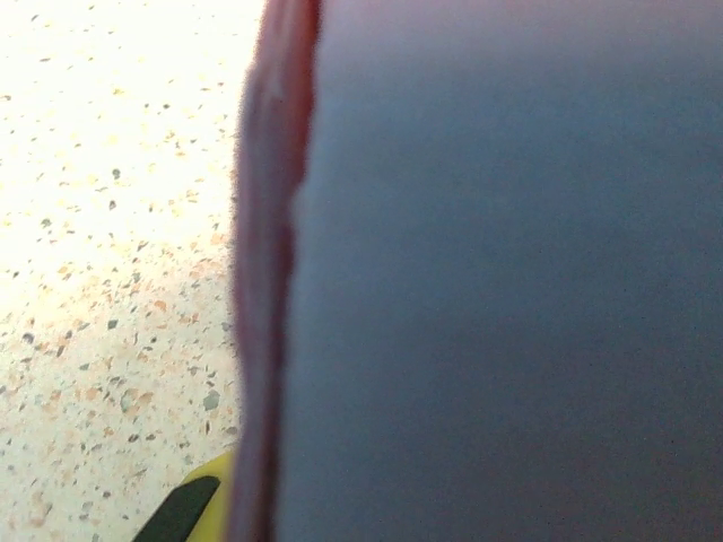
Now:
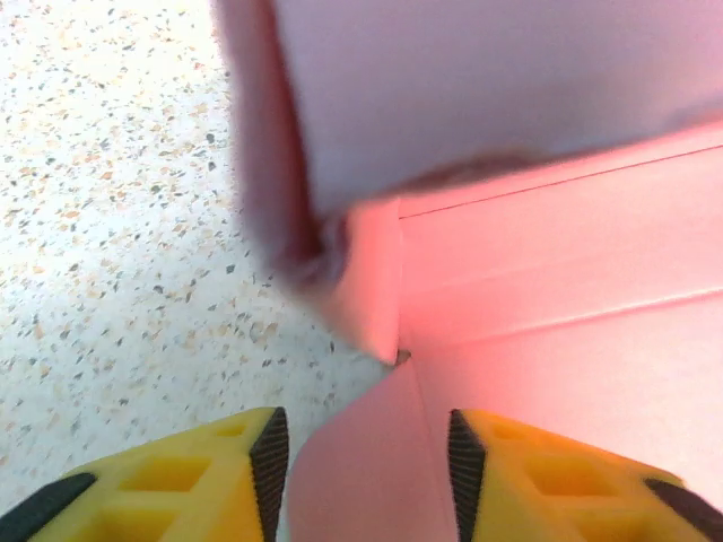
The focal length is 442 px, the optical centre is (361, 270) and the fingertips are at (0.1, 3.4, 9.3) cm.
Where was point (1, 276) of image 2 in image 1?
out of view
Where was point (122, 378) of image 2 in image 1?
out of view
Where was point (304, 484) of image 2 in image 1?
out of view
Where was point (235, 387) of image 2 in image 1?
[95, 463]
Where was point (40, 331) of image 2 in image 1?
out of view
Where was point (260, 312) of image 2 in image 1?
[136, 377]
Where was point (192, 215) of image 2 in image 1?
[82, 256]
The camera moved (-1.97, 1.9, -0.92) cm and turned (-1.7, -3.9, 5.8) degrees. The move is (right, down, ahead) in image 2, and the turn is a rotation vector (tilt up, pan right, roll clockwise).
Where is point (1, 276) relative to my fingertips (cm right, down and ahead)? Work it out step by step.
Same point in image 1: out of view, so can't triangulate
Depth ≈ 15.8 cm
Right of the camera ≈ -13.1 cm
Down from the camera ≈ 0.2 cm
Offset = (right, down, depth) - fingertips = (-13.1, 0.2, 15.8) - (0.1, 3.4, 9.3) = (-13.2, -3.2, 6.5) cm
Is that point where the fingertips would close? no
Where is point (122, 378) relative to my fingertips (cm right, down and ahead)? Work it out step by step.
Same point in image 1: out of view, so can't triangulate
Depth ≈ 13.7 cm
Right of the camera = (x - centre x) · depth / focal length = (122 - 361) · 13.7 / 442 = -7.4 cm
Down from the camera = (y - centre y) · depth / focal length = (378 - 270) · 13.7 / 442 = 3.3 cm
Offset = (right, down, depth) - fingertips = (-7.4, 3.3, 13.7) - (0.1, 3.4, 9.3) = (-7.5, -0.1, 4.4) cm
Is that point where the fingertips would close? no
